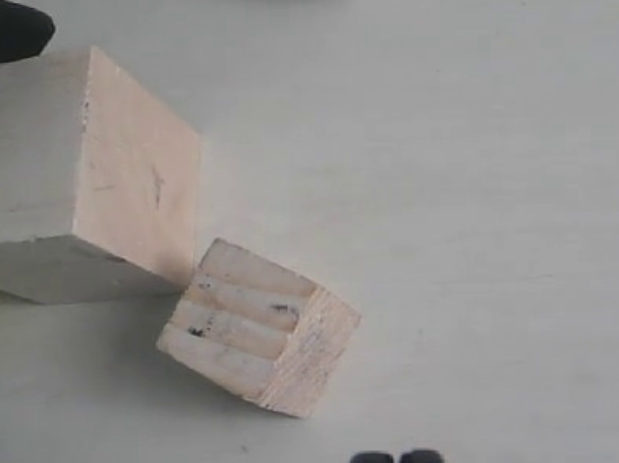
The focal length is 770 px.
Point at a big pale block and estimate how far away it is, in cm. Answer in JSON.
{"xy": [55, 198], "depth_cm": 28.9}
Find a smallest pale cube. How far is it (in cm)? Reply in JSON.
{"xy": [258, 328], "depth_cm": 28.6}
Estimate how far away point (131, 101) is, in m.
0.318
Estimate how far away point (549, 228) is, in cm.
31.3
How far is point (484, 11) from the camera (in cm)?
34.9
